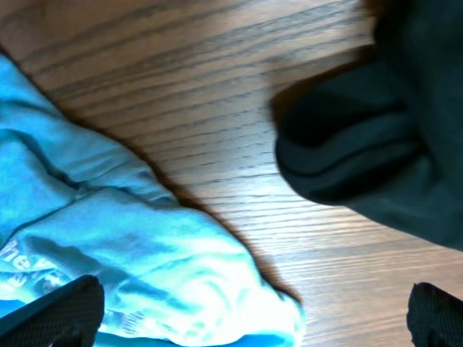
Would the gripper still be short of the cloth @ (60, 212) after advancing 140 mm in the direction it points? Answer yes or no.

no

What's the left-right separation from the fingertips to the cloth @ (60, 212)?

From here, 92 mm to the left.

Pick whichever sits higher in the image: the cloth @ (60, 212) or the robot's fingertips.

In the image, the cloth @ (60, 212) appears higher than the robot's fingertips.

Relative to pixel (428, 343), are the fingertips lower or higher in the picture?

The fingertips are higher in the picture.

